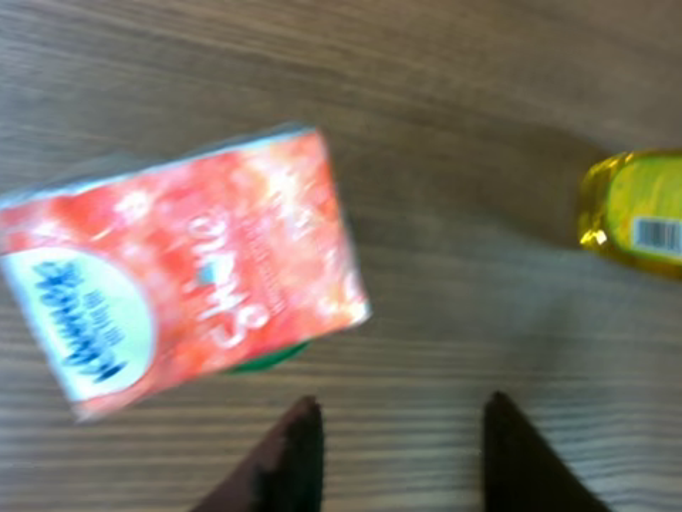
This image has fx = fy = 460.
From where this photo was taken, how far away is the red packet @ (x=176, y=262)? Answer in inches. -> The camera is 4.0 inches from the red packet @ (x=176, y=262).
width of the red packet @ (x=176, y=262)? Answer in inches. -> Best guess: 1.9 inches.
